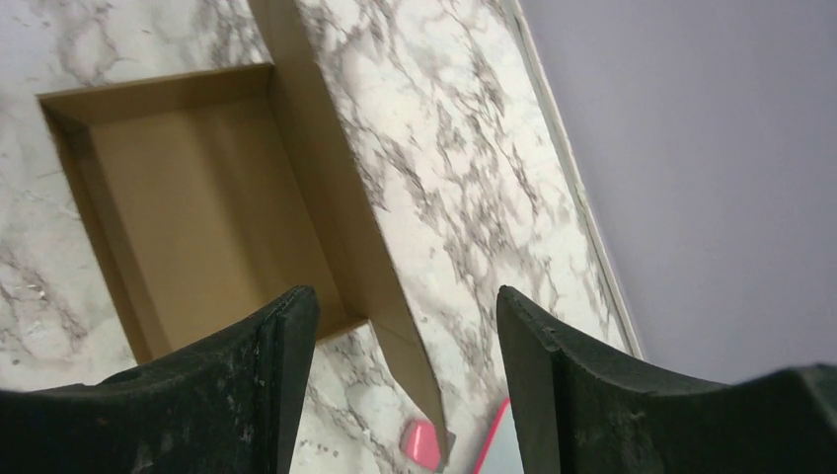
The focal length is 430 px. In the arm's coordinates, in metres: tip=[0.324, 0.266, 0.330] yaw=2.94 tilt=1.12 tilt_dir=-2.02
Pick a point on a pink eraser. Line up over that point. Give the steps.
Pink eraser: at (419, 444)
Going straight down, the gripper lands at: (278, 311)
Offset right in the picture: about 0.148 m
Offset up in the picture: about -0.139 m
Picture right, in the arm's axes = (cos(yaw), sin(yaw)) = (cos(2.94), sin(2.94)) = (-0.980, 0.200)
Picture up, in the arm's axes = (-sin(yaw), cos(yaw)) = (-0.200, -0.980)
Move = offset right * picture right + offset up * picture up = 0.148 * (-0.980, 0.200) + (-0.139) * (-0.200, -0.980) = (-0.117, 0.166) m
Goal = tip + move = (0.324, 0.266) + (-0.117, 0.166) = (0.207, 0.432) m
Length of the move = sqrt((-0.117)^2 + 0.166^2) = 0.203 m
Lined up before the move (within 0.02 m)? 0.203 >= 0.02, so no
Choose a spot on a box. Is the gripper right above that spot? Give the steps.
Box: at (207, 158)
Going straight down, the gripper lands at: (278, 311)
Offset right in the picture: about -0.075 m
Offset up in the picture: about 0.147 m
Picture right, in the arm's axes = (cos(yaw), sin(yaw)) = (cos(2.94), sin(2.94)) = (-0.980, 0.200)
Picture up, in the arm's axes = (-sin(yaw), cos(yaw)) = (-0.200, -0.980)
Move = offset right * picture right + offset up * picture up = -0.075 * (-0.980, 0.200) + 0.147 * (-0.200, -0.980) = (0.044, -0.159) m
Goal = tip + move = (0.324, 0.266) + (0.044, -0.159) = (0.368, 0.107) m
Length of the move = sqrt(0.044^2 + (-0.159)^2) = 0.165 m
Lined up (within 0.02 m)? 0.165 >= 0.02, so no
